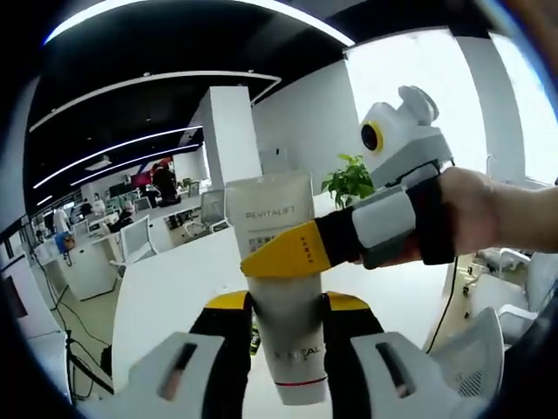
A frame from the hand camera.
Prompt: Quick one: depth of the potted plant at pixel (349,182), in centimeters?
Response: About 95.0 cm.

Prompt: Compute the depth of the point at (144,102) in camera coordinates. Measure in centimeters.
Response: About 214.2 cm.

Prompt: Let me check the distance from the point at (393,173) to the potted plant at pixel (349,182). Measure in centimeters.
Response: About 88.2 cm.

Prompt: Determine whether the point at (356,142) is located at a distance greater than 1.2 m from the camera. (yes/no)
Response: Yes.

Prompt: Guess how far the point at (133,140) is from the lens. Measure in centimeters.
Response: About 337.0 cm.

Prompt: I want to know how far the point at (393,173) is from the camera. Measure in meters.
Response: About 0.122 m.

